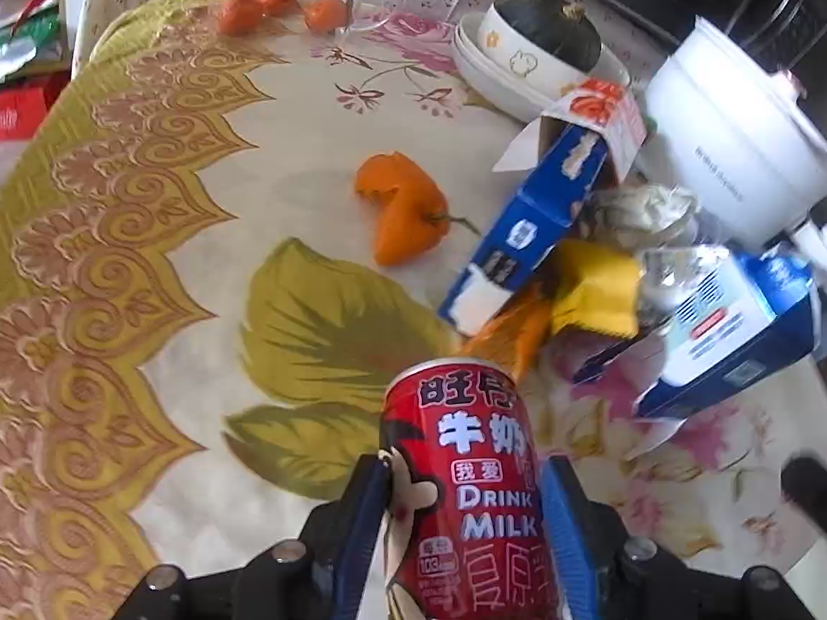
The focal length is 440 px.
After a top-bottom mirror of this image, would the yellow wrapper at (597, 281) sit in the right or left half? right
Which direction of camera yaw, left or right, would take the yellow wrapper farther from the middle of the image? left
